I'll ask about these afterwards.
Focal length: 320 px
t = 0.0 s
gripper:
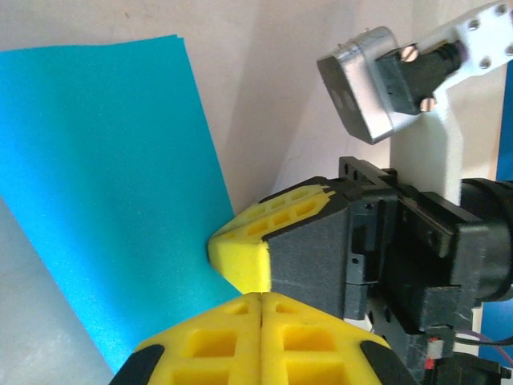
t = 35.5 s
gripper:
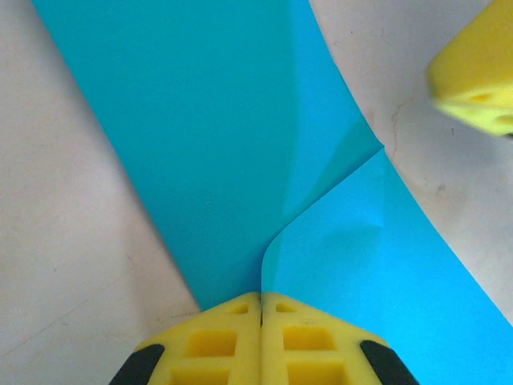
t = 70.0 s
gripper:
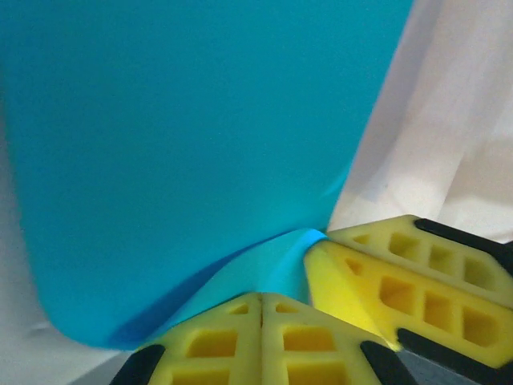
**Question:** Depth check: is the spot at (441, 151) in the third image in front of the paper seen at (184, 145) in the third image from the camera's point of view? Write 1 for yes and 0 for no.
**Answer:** 0

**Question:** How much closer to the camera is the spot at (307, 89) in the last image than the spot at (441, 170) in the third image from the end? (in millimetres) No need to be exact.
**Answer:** 55

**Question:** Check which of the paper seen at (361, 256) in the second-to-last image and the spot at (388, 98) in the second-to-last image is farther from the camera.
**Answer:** spot at (388, 98) in the second-to-last image

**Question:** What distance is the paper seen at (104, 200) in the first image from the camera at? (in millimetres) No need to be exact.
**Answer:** 110

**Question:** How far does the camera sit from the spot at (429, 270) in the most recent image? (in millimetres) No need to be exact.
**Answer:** 101

